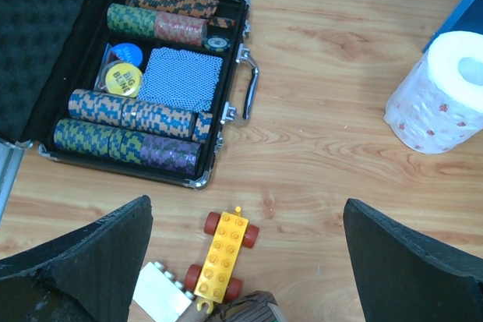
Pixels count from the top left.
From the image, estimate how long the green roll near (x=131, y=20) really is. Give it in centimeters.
6.8
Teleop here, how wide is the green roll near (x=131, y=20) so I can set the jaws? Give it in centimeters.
3.7
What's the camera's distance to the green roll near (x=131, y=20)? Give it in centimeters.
46.3
